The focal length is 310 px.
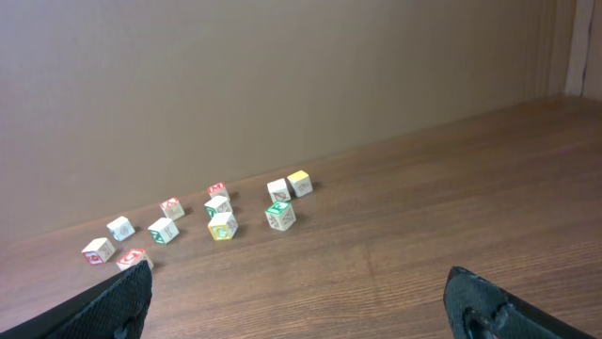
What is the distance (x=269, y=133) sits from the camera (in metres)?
0.61

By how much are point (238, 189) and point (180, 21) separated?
31.6cm

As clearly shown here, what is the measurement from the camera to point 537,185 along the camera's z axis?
1.245ft

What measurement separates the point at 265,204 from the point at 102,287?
1.475ft

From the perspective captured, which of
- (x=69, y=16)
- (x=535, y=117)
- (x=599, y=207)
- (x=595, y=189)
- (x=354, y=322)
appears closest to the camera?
(x=354, y=322)

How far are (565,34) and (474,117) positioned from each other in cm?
20.9

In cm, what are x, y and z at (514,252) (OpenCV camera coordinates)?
(21.7, 8.4, 30.2)

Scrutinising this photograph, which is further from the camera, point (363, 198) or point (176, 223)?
point (176, 223)

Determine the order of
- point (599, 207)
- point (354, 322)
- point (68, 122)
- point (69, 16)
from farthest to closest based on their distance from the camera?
point (68, 122) → point (69, 16) → point (599, 207) → point (354, 322)

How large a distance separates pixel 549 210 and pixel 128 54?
66.2 centimetres

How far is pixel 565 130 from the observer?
47.4 centimetres

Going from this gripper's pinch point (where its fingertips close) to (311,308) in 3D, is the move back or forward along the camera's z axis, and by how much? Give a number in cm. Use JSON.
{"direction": "forward", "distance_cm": 21.4}

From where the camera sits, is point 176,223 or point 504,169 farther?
point 176,223

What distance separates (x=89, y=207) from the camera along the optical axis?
658 mm

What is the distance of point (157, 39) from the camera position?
0.53 metres

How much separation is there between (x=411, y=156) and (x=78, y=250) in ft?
2.06

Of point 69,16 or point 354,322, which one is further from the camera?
point 69,16

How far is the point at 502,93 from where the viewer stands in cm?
59.9

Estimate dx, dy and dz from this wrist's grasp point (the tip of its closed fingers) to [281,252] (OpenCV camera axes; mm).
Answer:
(-21, 75, 305)

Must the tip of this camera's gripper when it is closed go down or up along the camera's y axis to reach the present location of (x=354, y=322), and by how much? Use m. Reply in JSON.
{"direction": "down", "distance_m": 0.108}

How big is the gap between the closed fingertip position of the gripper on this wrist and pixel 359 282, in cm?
25.1

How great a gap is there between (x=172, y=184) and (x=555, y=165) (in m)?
0.66

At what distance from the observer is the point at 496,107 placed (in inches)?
24.01

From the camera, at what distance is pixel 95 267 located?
0.49 metres

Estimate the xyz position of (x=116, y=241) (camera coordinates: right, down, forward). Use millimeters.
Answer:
(-329, 132, 549)

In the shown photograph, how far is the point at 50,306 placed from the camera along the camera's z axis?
432 millimetres

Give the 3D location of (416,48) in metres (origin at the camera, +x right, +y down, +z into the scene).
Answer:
(0.217, -0.221, 0.557)
